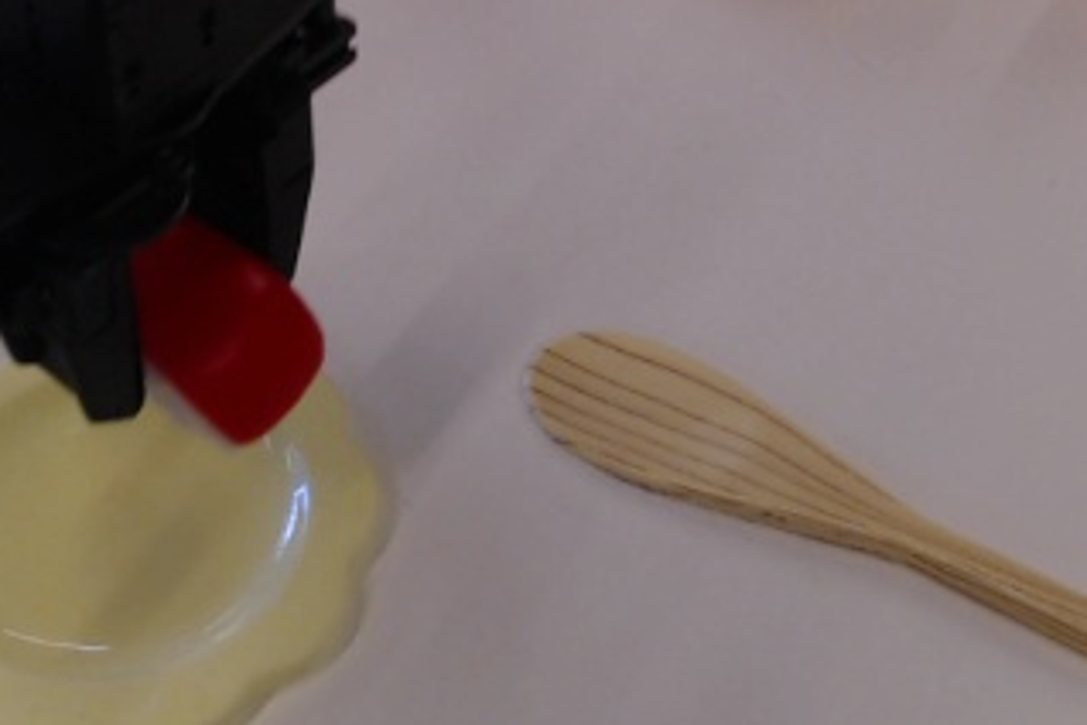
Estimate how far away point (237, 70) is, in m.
0.354
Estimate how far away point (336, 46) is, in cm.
39.0
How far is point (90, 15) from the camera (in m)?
0.315
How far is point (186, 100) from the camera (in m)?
0.345
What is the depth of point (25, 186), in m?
0.331
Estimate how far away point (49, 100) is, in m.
0.339
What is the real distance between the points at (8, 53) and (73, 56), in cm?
1.9
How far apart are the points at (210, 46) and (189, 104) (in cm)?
1.1
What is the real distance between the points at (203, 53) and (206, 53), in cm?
0.1
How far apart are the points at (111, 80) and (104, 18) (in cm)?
1.3
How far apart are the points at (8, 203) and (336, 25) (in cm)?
8.1
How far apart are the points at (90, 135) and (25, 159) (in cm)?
1.1
